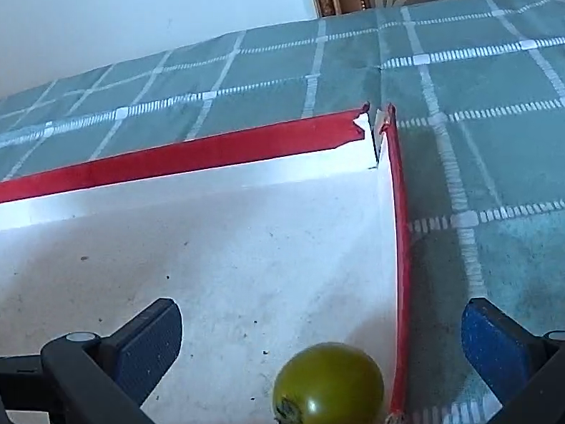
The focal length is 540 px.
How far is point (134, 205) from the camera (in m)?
0.313
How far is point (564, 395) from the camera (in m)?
0.069
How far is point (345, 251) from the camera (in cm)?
24.2
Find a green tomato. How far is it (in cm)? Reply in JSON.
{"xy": [329, 389], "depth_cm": 15.2}
